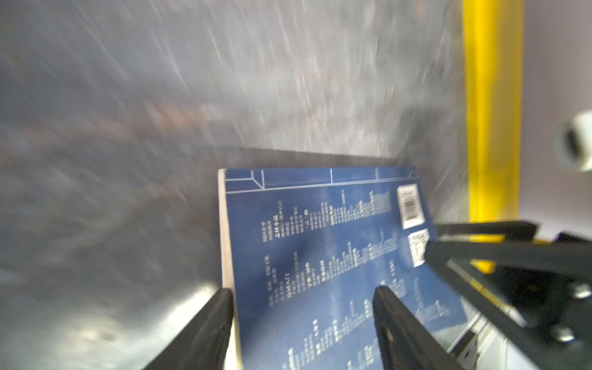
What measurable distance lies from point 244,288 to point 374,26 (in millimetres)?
202

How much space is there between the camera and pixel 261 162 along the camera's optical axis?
0.126 meters

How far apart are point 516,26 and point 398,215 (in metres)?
0.406

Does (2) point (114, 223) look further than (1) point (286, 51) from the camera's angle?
No

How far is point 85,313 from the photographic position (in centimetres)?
8.8

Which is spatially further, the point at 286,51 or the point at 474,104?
the point at 474,104

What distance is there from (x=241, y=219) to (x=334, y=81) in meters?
0.113

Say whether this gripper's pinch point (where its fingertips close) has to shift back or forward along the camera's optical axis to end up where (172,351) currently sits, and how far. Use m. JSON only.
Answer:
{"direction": "back", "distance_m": 0.030}

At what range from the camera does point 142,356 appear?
0.329 ft

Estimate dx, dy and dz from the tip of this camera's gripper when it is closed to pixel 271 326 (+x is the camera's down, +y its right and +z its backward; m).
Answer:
(0.014, -0.013, -0.007)

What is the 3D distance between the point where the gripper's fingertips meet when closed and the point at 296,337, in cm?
2.7

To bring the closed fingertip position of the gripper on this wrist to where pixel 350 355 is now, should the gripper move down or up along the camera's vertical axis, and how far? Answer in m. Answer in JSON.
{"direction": "down", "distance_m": 0.045}

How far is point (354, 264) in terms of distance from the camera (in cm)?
13.7

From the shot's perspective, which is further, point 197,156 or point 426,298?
point 426,298

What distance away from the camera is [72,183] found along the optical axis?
84 millimetres

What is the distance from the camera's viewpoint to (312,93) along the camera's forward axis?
0.468ft

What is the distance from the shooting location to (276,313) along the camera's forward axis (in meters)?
0.103

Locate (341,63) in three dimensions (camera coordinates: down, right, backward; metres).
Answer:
(-0.082, 0.031, -0.155)

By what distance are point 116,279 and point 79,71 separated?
0.083 metres

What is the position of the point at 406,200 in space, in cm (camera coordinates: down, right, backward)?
(1.5, 9.3, -18.1)

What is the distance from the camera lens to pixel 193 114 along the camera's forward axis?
10.5cm

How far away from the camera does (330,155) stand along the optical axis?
15.5cm

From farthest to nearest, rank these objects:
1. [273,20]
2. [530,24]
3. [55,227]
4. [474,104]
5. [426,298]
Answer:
[530,24], [474,104], [426,298], [273,20], [55,227]

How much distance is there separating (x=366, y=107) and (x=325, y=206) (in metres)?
0.092

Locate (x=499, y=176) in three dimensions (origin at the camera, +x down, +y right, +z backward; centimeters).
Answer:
(-0.8, 32.7, -33.8)

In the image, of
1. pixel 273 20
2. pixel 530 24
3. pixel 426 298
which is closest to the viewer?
pixel 273 20

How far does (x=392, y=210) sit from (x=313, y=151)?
8.0cm
